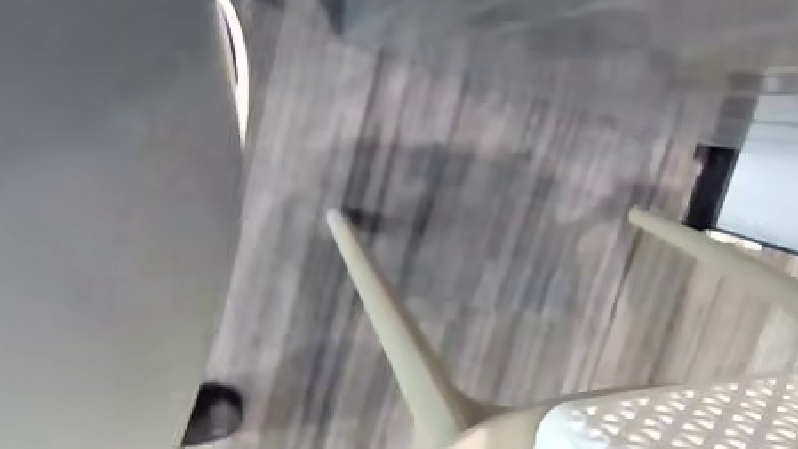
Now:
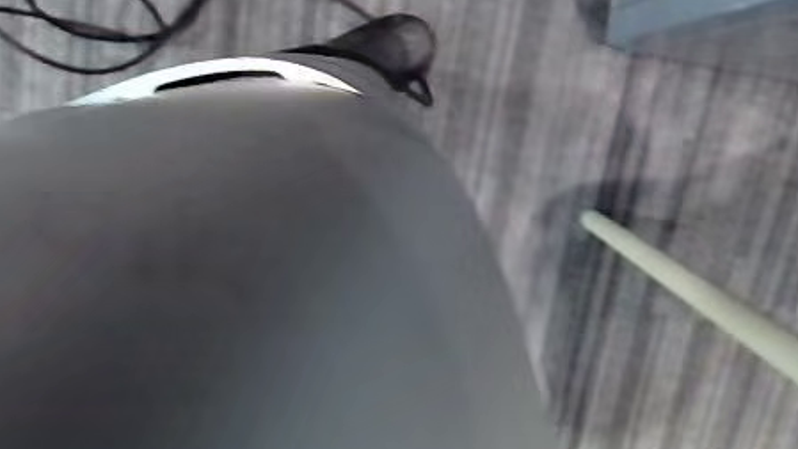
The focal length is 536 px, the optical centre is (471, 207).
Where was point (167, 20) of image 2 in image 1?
out of view
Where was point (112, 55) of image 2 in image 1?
out of view
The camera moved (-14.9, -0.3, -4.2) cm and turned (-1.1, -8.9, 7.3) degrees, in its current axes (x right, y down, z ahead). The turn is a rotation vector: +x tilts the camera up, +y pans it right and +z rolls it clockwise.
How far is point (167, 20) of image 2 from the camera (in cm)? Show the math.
Match in image 1: out of view, so can't triangulate
Estimated depth ≈ 59.5 cm
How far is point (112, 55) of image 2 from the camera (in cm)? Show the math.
Match in image 1: out of view, so can't triangulate
Estimated depth ≈ 59.8 cm
